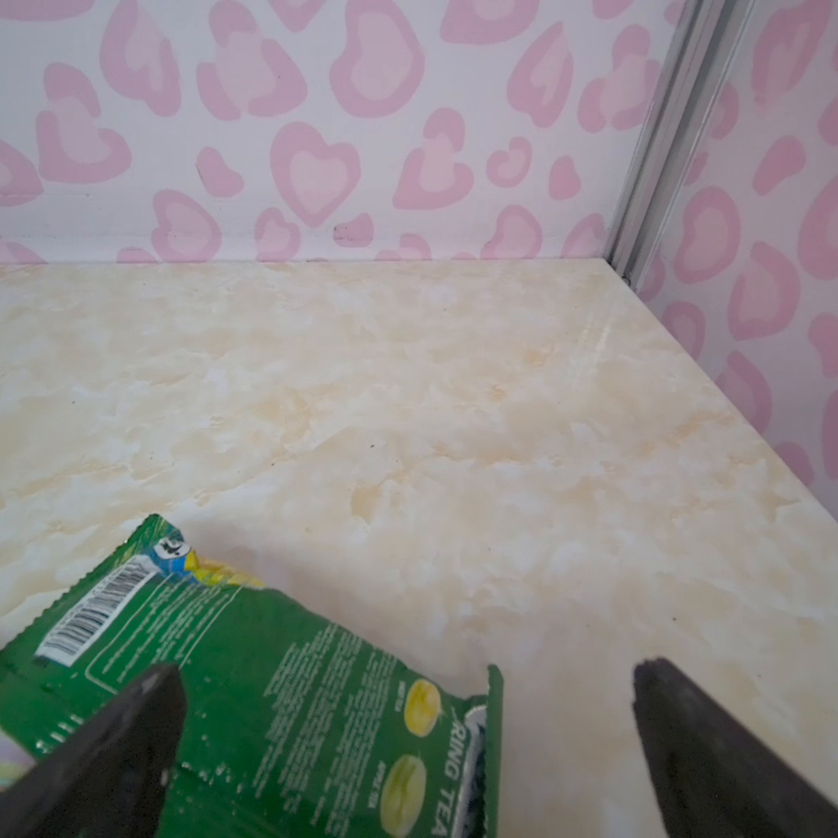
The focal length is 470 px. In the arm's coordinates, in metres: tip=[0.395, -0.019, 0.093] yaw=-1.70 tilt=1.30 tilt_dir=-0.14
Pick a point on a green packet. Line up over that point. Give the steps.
Green packet: pixel (328, 743)
Spot straight below the gripper: (394, 767)
Error right in the image ≈ -0.019 m
Error up in the image ≈ 0.004 m
Image right, in the arm's axes = (cos(yaw), sin(yaw)) = (cos(-1.70), sin(-1.70)) = (-0.129, -0.992)
Image up, in the arm's axes = (-sin(yaw), cos(yaw)) = (0.992, -0.129)
Move = error right × image right + error up × image up = -0.019 × (-0.129, -0.992) + 0.004 × (0.992, -0.129) = (0.006, 0.018) m
New position = tip + move = (0.395, -0.019) + (0.006, 0.018) = (0.401, -0.001) m
Length of the move = √(0.006² + 0.018²) = 0.019 m
Already lined up (within 0.02 m)? 0.019 < 0.02, so yes
